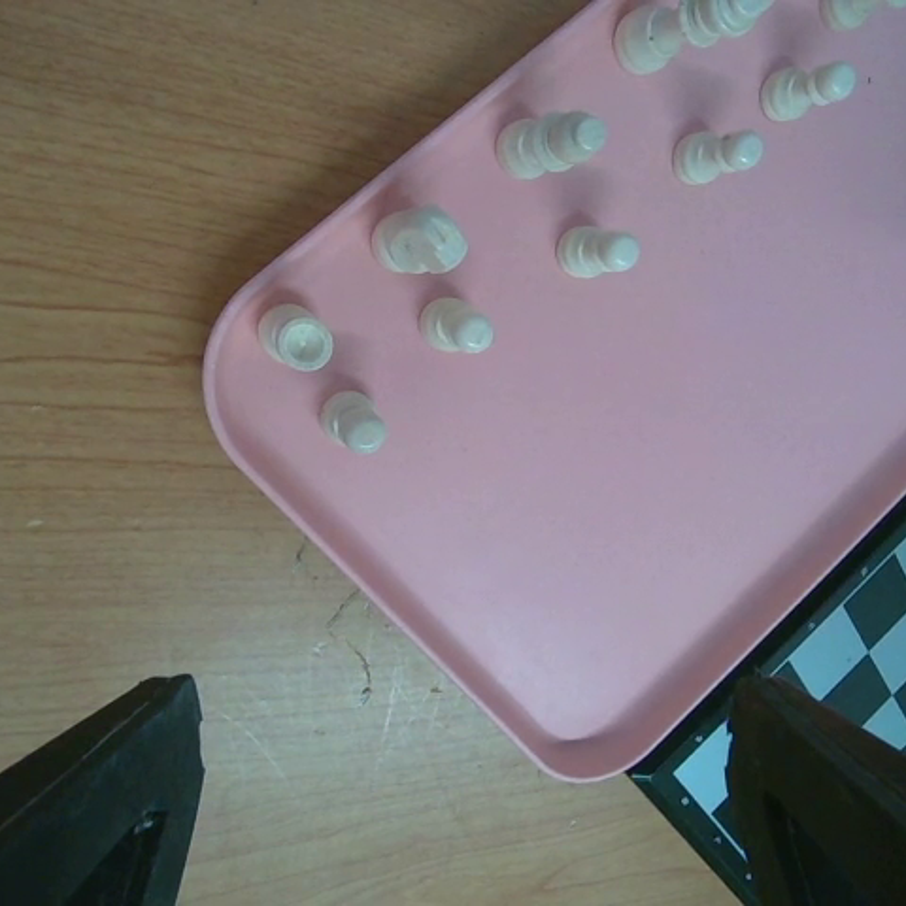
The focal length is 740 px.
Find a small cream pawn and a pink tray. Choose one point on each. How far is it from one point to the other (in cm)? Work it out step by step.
Small cream pawn: at (793, 89), depth ≈ 23.5 cm
Pink tray: at (601, 501), depth ≈ 25.7 cm
Gap across the image ≈ 14.6 cm
Depth gap = 25.7 - 23.5 = 2.2 cm
Straight-line distance = √(gap across the image² + depth gap²) = √(14.6² + 2.2²) = 14.8 cm
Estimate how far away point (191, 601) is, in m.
0.21
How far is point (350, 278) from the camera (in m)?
0.21
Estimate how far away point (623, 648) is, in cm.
27.6
